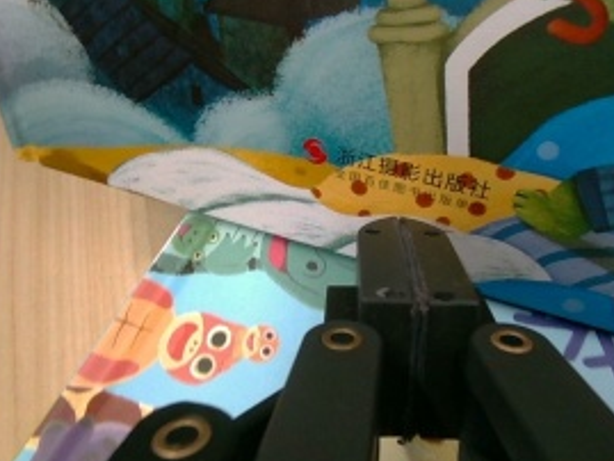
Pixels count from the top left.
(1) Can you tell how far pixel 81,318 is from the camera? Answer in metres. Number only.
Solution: 0.167
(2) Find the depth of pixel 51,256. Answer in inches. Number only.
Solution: 7.2
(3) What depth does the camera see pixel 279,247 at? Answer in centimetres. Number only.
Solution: 16.3
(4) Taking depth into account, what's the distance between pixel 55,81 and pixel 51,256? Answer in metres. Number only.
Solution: 0.060
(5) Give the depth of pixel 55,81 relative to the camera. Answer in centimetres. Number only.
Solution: 16.7
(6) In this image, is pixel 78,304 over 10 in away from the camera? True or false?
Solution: False.
